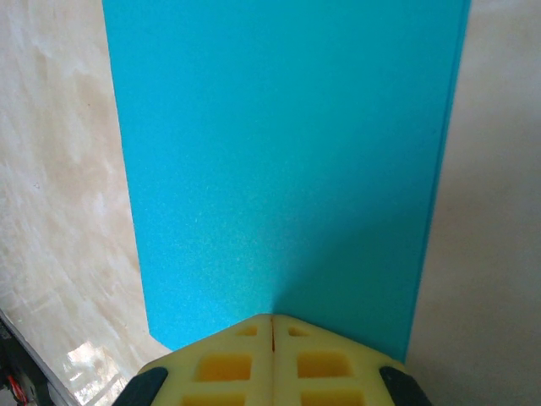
**Question:** From the camera, how far is the spot at pixel column 275, row 238? Answer in a sentence.
**Answer:** The depth is 84 millimetres.

**Question:** Camera distance of the spot at pixel column 95, row 283? Tell me briefly.
**Answer:** Looks like 167 millimetres.

**Question:** Could you estimate how far the spot at pixel column 494, row 387 is from the camera? Answer in a sentence.
**Answer:** I'd estimate 61 millimetres.

